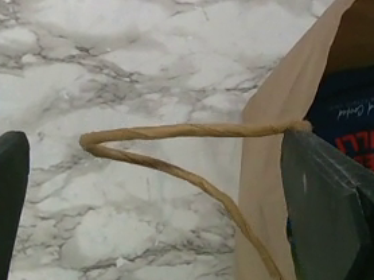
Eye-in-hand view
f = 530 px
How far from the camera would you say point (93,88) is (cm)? 49.6 centimeters
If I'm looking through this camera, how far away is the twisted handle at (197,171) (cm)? 48.1 centimeters
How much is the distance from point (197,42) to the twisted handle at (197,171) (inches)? 5.0 inches
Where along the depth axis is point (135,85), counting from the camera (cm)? 49.8 centimeters
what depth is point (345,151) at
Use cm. 39.1 centimeters
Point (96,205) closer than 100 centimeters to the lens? Yes
